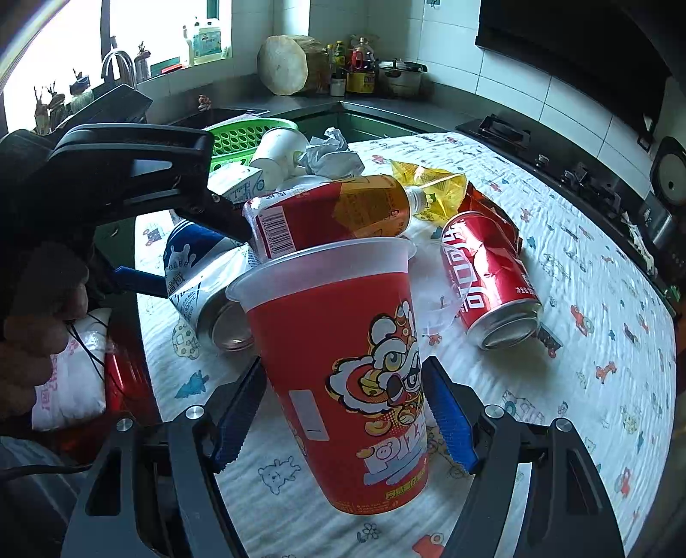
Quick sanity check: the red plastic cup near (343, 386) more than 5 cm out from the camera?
Yes

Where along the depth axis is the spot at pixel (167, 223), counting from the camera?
28.0 cm

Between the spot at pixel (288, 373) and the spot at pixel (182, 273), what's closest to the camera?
The spot at pixel (288, 373)

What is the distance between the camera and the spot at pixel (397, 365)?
9.2 cm

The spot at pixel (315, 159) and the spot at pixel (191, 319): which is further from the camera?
The spot at pixel (315, 159)

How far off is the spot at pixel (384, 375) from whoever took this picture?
8.9 cm

